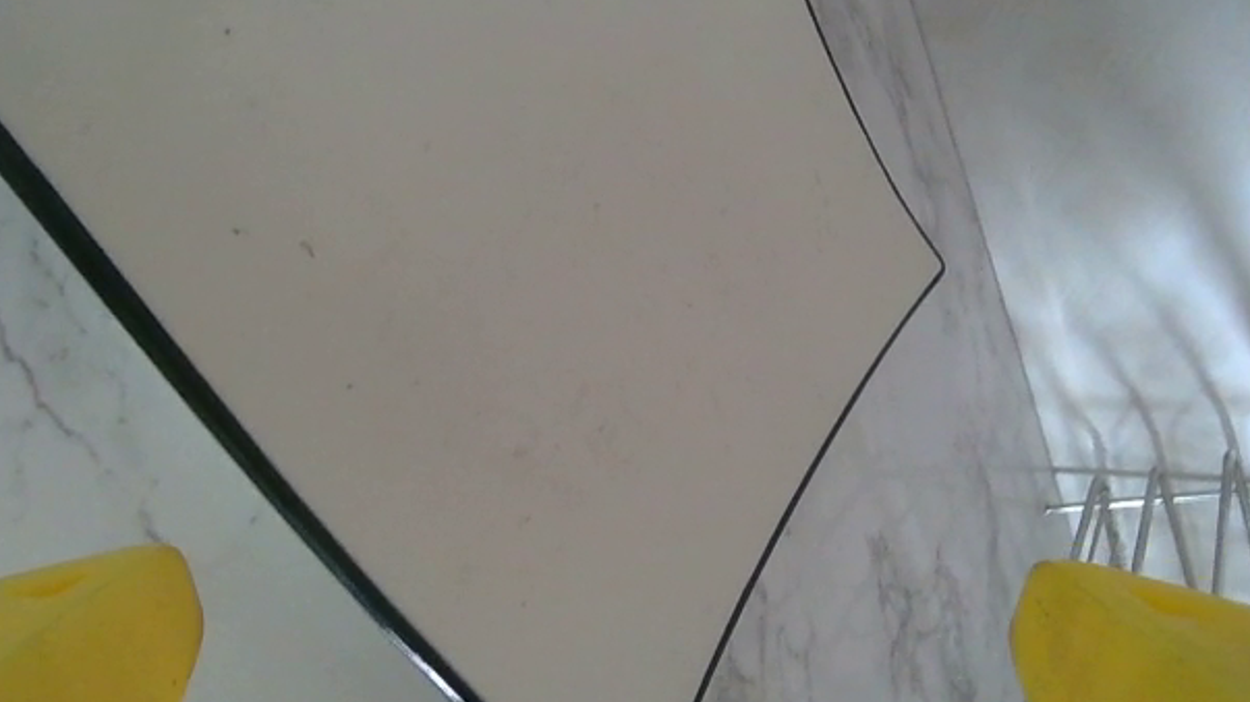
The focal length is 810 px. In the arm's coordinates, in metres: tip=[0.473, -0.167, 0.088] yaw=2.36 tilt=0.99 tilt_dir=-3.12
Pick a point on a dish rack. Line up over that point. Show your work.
Dish rack: at (1170, 535)
Where the gripper would land: (344, 548)
Gap right in the image ≈ 0.414 m
Gap up in the image ≈ -0.023 m
Image right, in the arm's axes = (cos(yaw), sin(yaw)) = (cos(2.36), sin(2.36)) = (-0.710, 0.704)
Image up, in the arm's axes = (-sin(yaw), cos(yaw)) = (-0.704, -0.710)
Move = gap right * image right + gap up * image up = 0.414 * (-0.710, 0.704) + (-0.023) * (-0.704, -0.710) = (-0.278, 0.308) m
New position = tip + move = (0.473, -0.167) + (-0.278, 0.308) = (0.195, 0.141) m
Length of the move = sqrt((-0.278)^2 + 0.308^2) = 0.415 m
Lined up to begin with (within 0.02 m)? 0.415 >= 0.02, so no
